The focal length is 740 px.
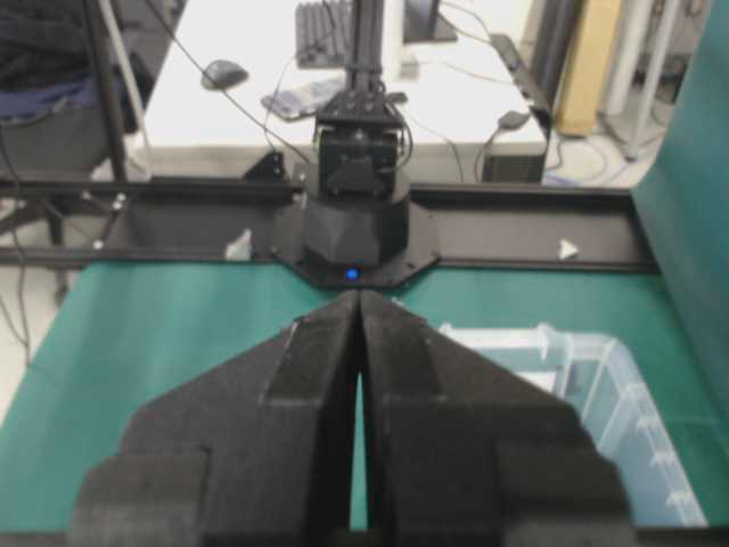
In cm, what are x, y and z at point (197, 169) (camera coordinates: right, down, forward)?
(-24.2, -17.3, 110.6)

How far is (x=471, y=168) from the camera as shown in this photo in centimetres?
109.8

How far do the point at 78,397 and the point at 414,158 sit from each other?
608 millimetres

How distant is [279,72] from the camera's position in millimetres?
1294

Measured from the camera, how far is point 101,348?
0.716 metres

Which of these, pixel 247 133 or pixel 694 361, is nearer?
pixel 694 361

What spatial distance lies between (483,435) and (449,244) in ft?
2.522

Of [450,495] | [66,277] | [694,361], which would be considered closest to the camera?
[450,495]

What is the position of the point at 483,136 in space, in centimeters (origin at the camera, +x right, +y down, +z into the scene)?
(18.3, -21.9, 109.1)

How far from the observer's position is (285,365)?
10.8 cm

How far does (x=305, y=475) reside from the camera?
0.271 ft

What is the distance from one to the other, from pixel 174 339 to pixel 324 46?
2.599 ft

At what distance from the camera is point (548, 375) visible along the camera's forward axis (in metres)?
0.531

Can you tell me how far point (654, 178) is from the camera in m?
0.840

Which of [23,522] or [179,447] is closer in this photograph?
[179,447]

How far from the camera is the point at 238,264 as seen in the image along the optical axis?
825mm

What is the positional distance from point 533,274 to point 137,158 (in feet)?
1.987

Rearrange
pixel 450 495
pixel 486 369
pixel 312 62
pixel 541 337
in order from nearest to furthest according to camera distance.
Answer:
pixel 450 495 → pixel 486 369 → pixel 541 337 → pixel 312 62

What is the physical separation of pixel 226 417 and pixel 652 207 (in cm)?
83.6

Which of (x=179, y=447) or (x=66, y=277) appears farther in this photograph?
(x=66, y=277)

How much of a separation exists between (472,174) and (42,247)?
0.602 metres

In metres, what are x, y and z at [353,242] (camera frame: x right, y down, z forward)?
(-0.006, -0.044, 0.770)

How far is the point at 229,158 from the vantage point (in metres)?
1.096
